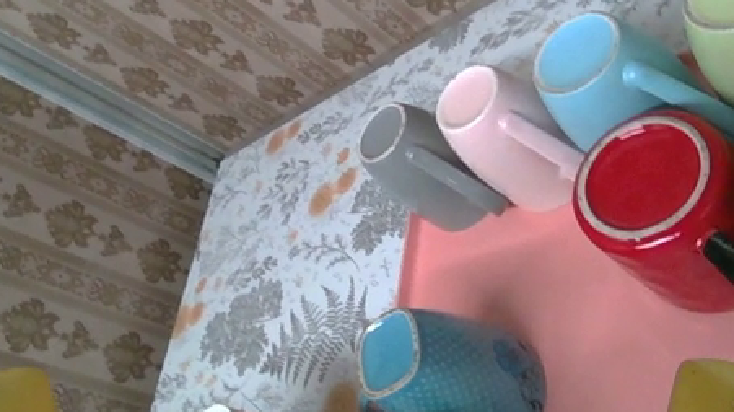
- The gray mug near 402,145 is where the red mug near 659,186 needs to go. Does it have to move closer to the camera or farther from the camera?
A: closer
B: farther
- B
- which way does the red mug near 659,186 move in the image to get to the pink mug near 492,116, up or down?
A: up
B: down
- A
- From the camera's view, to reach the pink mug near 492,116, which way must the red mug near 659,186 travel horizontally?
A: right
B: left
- B
